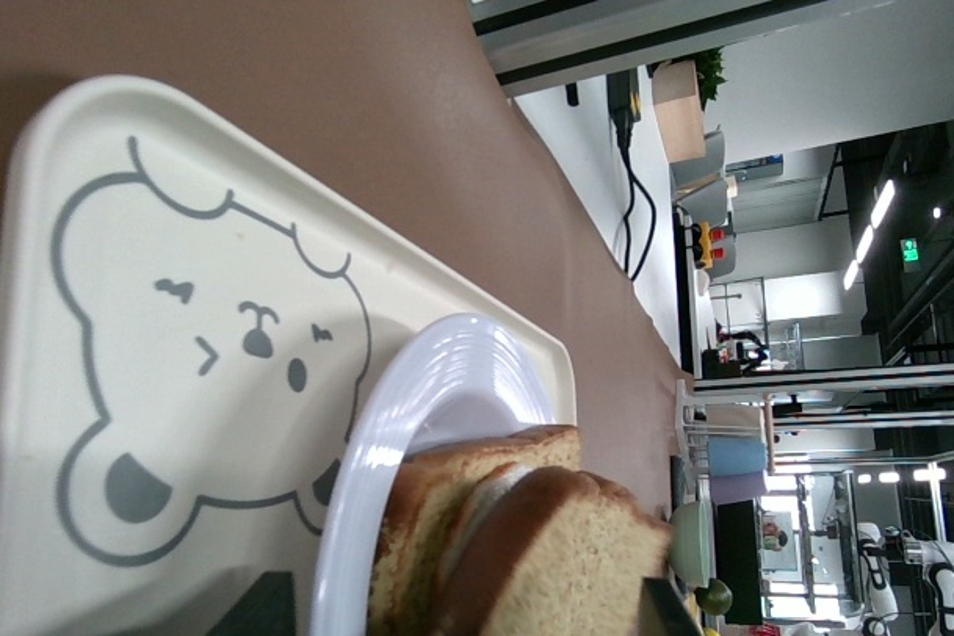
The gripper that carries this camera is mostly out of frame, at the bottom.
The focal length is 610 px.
Pointing the TCP at the plate at (464,381) means moving it in the image up.
The distance from the camera to the slice at (534,613) is 18.8 centimeters.
In the wrist camera view, aligning the jaws with the slice at (534,613) takes a move of 1.9 centimeters to the right and 1.2 centimeters down.
The sideways correction needed to align the end effector with the plate at (464,381) is 0.6 centimeters to the left.
